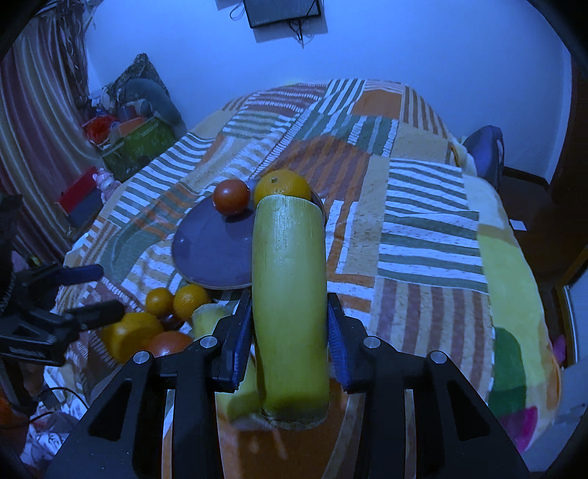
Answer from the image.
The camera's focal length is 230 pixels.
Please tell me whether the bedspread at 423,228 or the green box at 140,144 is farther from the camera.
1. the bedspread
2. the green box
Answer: 2. the green box
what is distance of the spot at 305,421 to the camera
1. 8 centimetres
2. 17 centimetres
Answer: 1. 8 centimetres
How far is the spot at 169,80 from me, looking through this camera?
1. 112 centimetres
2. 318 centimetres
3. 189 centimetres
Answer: 1. 112 centimetres
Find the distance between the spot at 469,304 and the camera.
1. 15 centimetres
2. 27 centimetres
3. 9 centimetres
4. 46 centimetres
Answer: 1. 15 centimetres
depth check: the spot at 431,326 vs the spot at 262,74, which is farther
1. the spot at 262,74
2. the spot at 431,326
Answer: 1. the spot at 262,74
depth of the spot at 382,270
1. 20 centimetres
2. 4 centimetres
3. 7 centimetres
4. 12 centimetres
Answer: 1. 20 centimetres
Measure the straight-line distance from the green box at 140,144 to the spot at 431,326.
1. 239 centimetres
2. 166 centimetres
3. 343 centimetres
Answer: 2. 166 centimetres
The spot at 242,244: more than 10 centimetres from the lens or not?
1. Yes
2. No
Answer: 1. Yes
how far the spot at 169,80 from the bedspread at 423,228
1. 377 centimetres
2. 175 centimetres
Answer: 2. 175 centimetres
